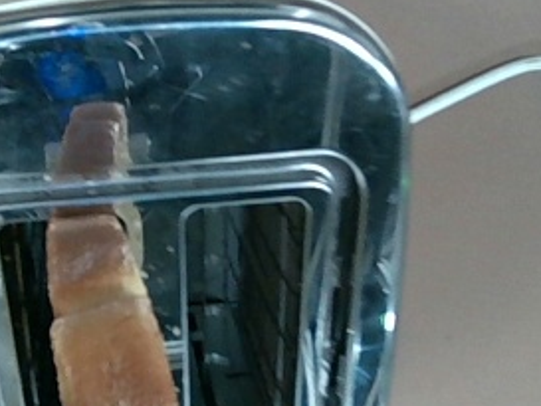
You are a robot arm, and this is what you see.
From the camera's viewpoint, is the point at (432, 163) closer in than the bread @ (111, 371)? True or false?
False
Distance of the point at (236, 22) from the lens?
About 194 mm
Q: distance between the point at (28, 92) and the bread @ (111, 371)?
About 87 mm
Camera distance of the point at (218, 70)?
About 197 mm
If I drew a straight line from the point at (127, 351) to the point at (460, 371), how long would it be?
About 415 mm
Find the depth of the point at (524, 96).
About 430 mm
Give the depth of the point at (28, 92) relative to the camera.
About 188 mm
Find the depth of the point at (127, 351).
About 135 mm
